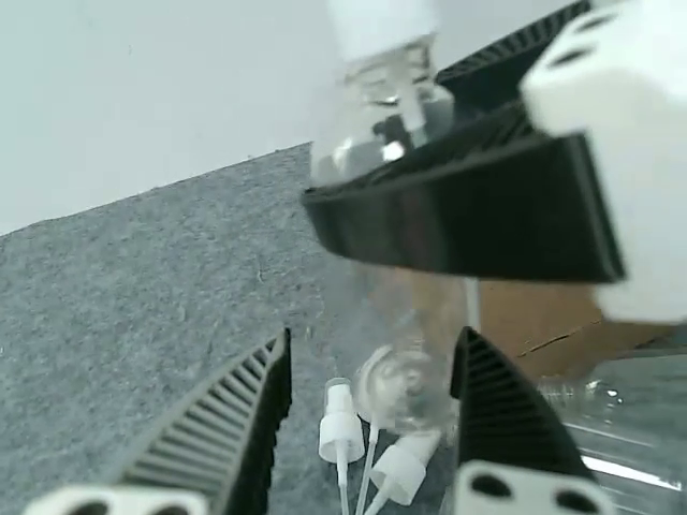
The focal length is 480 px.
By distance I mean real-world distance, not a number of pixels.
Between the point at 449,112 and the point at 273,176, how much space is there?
327 millimetres

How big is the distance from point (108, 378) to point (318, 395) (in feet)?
0.425

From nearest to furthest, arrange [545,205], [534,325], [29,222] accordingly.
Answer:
1. [545,205]
2. [534,325]
3. [29,222]

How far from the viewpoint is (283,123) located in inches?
18.27

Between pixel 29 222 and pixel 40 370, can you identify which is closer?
pixel 40 370

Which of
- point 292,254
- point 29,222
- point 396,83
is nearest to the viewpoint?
point 396,83

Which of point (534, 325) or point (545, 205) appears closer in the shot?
point (545, 205)

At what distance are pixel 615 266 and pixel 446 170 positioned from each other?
2.4 cm

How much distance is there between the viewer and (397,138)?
0.107 meters

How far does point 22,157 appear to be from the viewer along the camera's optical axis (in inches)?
15.69

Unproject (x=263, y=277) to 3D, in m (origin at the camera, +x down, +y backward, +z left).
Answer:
(0.009, -0.335, 0.055)

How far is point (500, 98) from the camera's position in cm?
11.9

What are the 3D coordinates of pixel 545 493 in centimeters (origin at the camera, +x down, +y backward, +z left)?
(3.4, -7.1, -3.0)

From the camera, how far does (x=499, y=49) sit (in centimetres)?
11.5

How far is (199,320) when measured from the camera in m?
0.314

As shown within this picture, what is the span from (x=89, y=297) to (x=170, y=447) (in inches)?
11.84

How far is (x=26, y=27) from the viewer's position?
35.3 centimetres

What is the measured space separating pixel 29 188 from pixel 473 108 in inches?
16.48

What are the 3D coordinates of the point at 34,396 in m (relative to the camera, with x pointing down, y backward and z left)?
(0.079, -0.290, 0.184)

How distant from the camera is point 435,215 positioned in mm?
69

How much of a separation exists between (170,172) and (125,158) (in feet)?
0.127

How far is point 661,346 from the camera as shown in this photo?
0.836 feet
